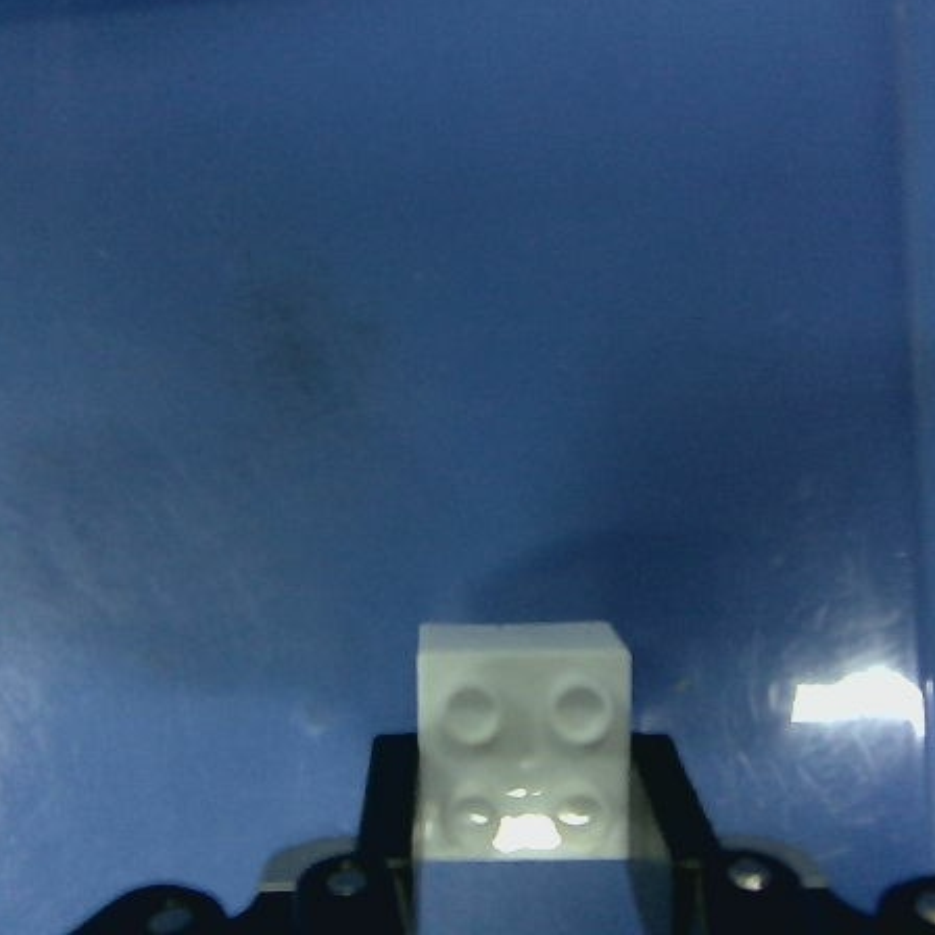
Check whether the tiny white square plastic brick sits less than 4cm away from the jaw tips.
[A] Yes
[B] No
[A] Yes

